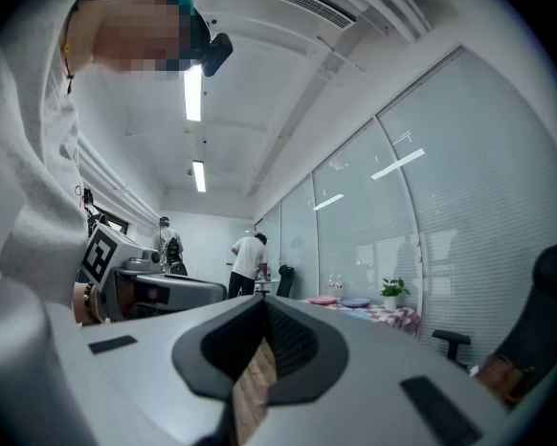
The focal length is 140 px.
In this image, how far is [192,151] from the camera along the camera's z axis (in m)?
2.538

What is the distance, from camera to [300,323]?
0.222 ft

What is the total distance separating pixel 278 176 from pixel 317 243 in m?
1.891

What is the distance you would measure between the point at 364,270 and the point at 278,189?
7.514 feet

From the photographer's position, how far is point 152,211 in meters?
2.579

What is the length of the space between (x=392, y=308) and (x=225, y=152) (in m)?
3.491

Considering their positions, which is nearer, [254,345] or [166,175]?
[254,345]

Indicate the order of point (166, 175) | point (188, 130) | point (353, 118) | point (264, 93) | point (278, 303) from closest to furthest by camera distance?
point (278, 303) → point (353, 118) → point (264, 93) → point (188, 130) → point (166, 175)

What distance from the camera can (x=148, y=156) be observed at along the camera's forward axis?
236.3 centimetres

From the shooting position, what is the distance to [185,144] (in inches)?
90.91

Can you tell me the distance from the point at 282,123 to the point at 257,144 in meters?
0.747

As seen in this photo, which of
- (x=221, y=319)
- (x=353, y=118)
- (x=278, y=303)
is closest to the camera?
(x=221, y=319)

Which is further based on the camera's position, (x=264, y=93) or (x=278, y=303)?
(x=264, y=93)

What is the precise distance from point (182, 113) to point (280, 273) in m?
3.033

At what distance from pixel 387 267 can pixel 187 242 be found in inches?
171.25

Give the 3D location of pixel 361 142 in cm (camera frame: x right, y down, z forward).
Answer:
(82.3, -79.8, 123.6)

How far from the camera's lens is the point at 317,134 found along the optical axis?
1883 mm

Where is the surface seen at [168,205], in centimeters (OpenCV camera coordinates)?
(-327.2, -55.8, 366.3)

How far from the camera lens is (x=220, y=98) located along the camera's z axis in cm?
166.3

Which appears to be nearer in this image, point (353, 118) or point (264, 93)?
point (353, 118)

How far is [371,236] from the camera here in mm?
1110

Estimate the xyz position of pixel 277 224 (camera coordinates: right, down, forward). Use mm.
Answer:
(-30, 30, 2974)

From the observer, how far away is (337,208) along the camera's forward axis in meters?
1.518
